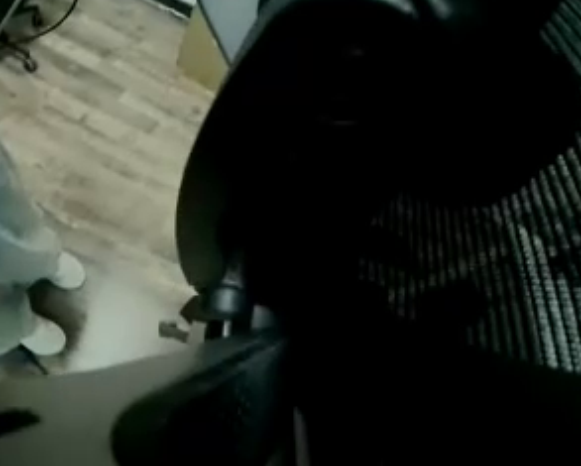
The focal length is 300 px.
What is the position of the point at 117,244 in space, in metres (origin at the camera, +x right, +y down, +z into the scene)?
(-0.621, 0.057, 1.023)

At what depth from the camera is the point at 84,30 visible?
1.226 metres

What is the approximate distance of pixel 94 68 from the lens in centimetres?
119.4

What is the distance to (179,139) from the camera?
1.304m

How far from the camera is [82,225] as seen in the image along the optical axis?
38.58 inches

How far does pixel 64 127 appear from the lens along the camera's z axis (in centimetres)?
104.4

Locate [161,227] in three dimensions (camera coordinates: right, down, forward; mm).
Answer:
(-497, -14, 1126)

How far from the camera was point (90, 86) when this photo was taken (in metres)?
1.157

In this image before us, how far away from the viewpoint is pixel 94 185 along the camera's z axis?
1043mm

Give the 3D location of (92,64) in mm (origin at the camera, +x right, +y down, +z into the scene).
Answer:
(-999, -782, 1193)

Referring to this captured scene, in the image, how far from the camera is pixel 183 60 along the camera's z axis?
4.574ft

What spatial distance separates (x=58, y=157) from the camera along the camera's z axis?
3.283 feet
